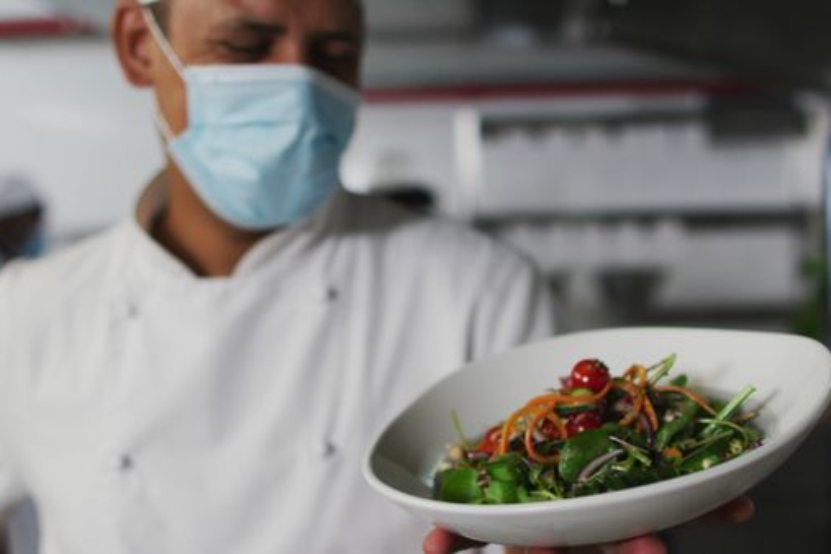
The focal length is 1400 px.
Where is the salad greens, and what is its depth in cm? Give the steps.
Pixel: (599, 438)
Endpoints: (438, 471), (753, 415)
Apparent size = √((753 - 438)² + (471 - 415)²) = 320 px
Physical size ≈ 16.5 cm
Depth = focal length · physical size / apparent size = 1400 · 16.5 / 320 = 72.2 cm
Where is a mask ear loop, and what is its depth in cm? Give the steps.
Pixel: (163, 41)
Endpoints: (143, 7), (186, 79)
Apparent size = √((186 - 143)² + (79 - 7)²) = 84 px
Physical size ≈ 5.2 cm
Depth = focal length · physical size / apparent size = 1400 · 5.2 / 84 = 86.7 cm
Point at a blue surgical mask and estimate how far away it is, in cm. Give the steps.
Pixel: (261, 138)
Endpoints: (145, 13), (338, 179)
Apparent size = √((338 - 145)² + (179 - 13)²) = 255 px
Physical size ≈ 16.4 cm
Depth = focal length · physical size / apparent size = 1400 · 16.4 / 255 = 90.0 cm
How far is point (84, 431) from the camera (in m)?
0.89
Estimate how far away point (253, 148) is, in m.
0.91
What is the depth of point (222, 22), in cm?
85.6
